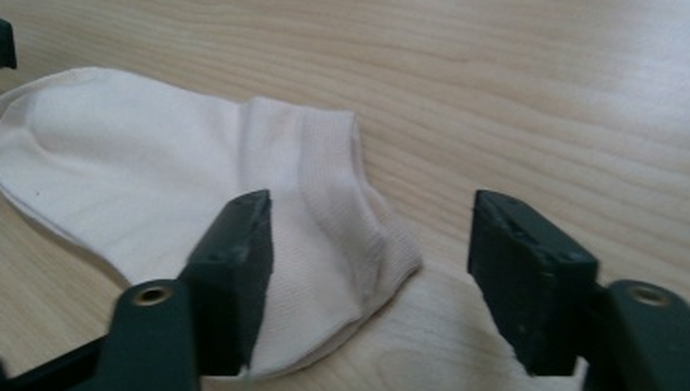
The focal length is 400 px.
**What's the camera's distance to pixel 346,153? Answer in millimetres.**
Roughly 132 millimetres from the viewpoint.

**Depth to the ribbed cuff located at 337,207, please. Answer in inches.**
Around 5.0 inches.

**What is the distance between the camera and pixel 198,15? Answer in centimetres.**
Depth: 24.1 centimetres.

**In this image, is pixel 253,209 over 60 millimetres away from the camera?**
Yes.

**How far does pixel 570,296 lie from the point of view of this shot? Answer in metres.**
I'd say 0.069 metres.

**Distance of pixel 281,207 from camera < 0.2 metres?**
Yes.

